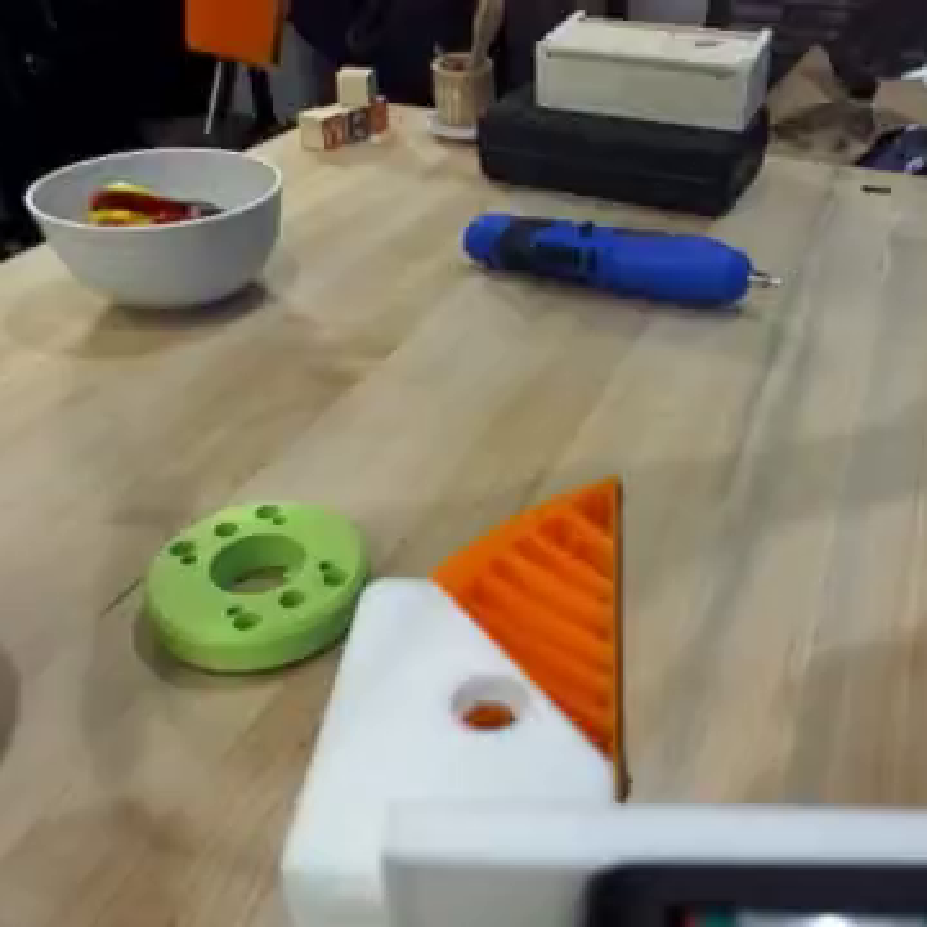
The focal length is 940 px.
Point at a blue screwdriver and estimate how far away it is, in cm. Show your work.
Pixel: (655, 266)
Edge pixels: (464, 235), (777, 283)
Apparent span = √((777 - 464)² + (283 - 235)²) = 317 px
Actual span ≈ 22.6 cm
Distance from the camera = focal length · actual span / apparent span = 940 · 22.6 / 317 = 67.0 cm
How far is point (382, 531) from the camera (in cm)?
44.0
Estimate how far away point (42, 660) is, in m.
0.37
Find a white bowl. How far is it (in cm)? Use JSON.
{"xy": [176, 266], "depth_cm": 56.5}
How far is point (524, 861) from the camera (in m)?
0.10
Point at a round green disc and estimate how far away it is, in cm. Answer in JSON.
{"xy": [256, 580], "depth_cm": 40.6}
